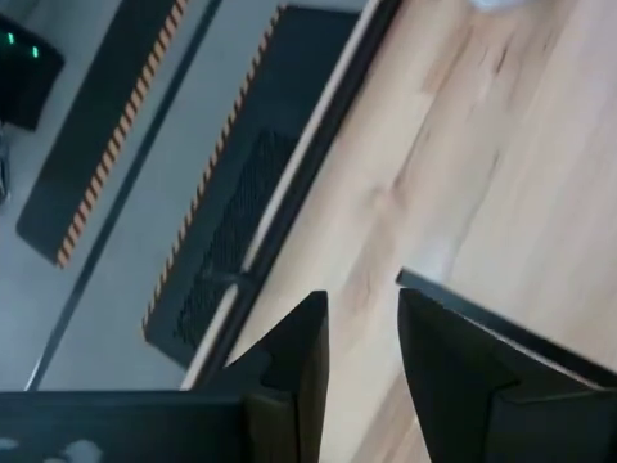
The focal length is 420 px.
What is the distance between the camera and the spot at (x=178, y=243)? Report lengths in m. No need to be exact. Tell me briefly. About 1.76 meters.
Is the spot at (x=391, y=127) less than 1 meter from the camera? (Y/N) Y.
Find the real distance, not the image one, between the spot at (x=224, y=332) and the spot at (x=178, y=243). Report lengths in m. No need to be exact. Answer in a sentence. I get 1.32 meters.
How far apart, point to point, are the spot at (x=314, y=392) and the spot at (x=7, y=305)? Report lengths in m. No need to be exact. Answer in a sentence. They're about 2.71 meters apart.
